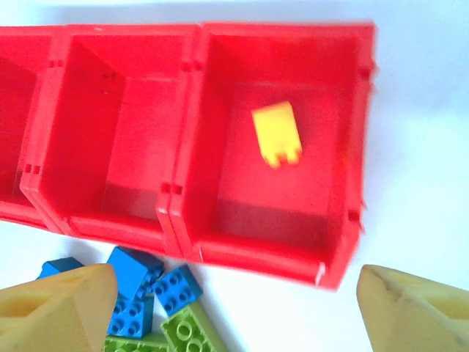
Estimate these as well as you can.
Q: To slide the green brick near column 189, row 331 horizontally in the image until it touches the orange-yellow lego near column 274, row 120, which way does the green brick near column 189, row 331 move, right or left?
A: right
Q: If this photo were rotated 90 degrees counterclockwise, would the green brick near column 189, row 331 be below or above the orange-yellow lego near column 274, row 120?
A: below
